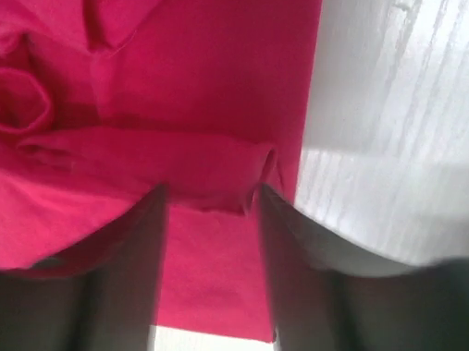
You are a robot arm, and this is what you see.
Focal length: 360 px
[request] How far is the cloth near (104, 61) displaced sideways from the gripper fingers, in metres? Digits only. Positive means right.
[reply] -0.047
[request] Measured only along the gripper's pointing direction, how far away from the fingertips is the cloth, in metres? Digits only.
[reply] 0.047
